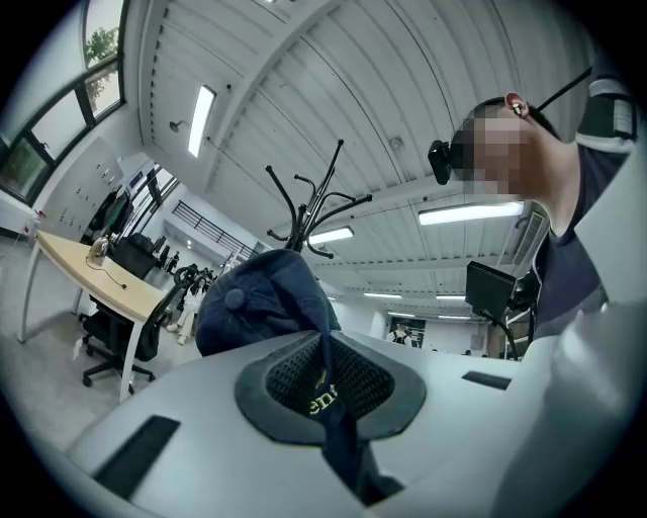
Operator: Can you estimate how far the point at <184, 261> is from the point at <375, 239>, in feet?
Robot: 27.4
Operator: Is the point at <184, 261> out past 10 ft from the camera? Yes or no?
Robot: Yes.
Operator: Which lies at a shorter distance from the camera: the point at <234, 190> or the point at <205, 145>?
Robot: point at <205, 145>
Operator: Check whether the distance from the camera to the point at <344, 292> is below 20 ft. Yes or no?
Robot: Yes.
